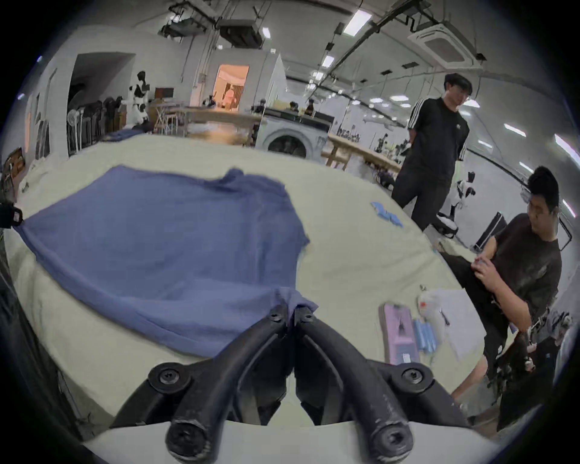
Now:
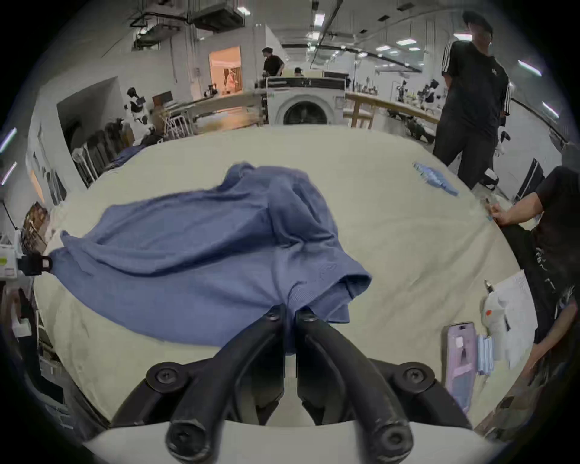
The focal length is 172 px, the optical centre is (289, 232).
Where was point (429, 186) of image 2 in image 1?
[379, 218]
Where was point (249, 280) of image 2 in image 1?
[231, 246]
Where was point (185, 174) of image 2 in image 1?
[181, 166]
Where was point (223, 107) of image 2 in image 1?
[216, 119]
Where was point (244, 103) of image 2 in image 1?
[237, 122]
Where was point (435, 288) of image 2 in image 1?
[374, 280]
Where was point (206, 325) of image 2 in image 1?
[189, 273]
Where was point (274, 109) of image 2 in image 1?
[263, 136]
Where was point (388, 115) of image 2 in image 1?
[363, 162]
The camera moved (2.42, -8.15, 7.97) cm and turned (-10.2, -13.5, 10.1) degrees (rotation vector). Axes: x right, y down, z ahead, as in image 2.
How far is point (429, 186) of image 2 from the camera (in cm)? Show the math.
In image 1: (379, 218)
Lens distortion: too large to triangulate
Depth by eye ≈ 39.7 cm
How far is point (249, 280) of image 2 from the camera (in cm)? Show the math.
In image 1: (231, 246)
Lens distortion: small
Corrected for the turn = (231, 246) rotated by (10.2, 13.5, -10.1) degrees = (274, 221)
Parallax in y = 221 − 280 = -59 px
Pixels from centre = 221 − 232 = -11 px
Depth = (focal length × move down − pixels from centre × move ahead) ÷ parallax = (172 × (-8.15) − (-11) × 7.97) ÷ (-59) = (-1401.8 − (-87.67)) ÷ (-59) = -1314.13 ÷ (-59) = 22.3 cm
